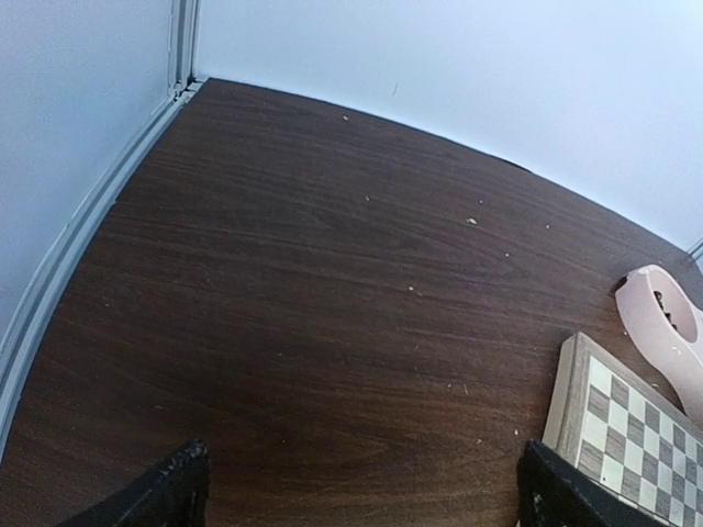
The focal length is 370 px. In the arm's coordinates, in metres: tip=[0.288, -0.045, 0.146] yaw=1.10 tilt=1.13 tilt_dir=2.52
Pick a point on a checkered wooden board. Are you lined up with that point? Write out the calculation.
Checkered wooden board: pixel (633, 444)
Spot straight below the gripper: (296, 497)
Gap right in the picture ~ 0.300 m
Gap up in the picture ~ 0.026 m
Picture right, in the arm's axes = (cos(yaw), sin(yaw)) = (cos(1.10), sin(1.10)) = (0.454, 0.891)
Picture up, in the arm's axes = (-sin(yaw), cos(yaw)) = (-0.891, 0.454)
Move = gap right * picture right + gap up * picture up = 0.300 * (0.454, 0.891) + 0.026 * (-0.891, 0.454) = (0.113, 0.279) m
Goal = tip + move = (0.288, -0.045) + (0.113, 0.279) = (0.401, 0.234) m
Length of the move = sqrt(0.113**2 + 0.279**2) = 0.301 m
Lined up (within 0.02 m)? 0.301 >= 0.02, so no
